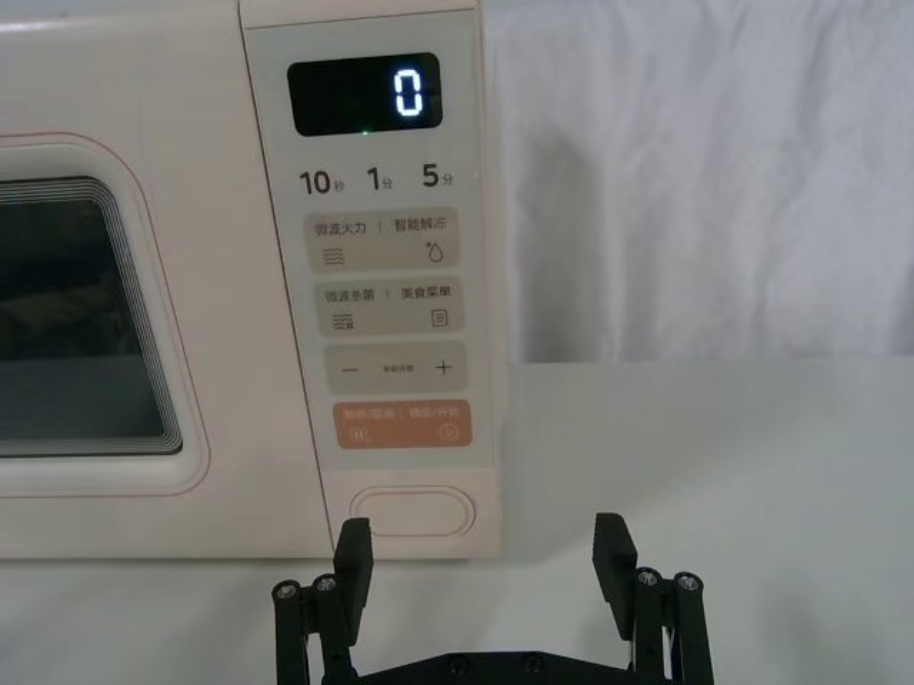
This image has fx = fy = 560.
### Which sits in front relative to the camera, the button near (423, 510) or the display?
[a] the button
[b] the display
b

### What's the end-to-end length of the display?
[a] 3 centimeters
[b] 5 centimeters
b

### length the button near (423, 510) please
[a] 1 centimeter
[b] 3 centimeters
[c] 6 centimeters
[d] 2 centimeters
c

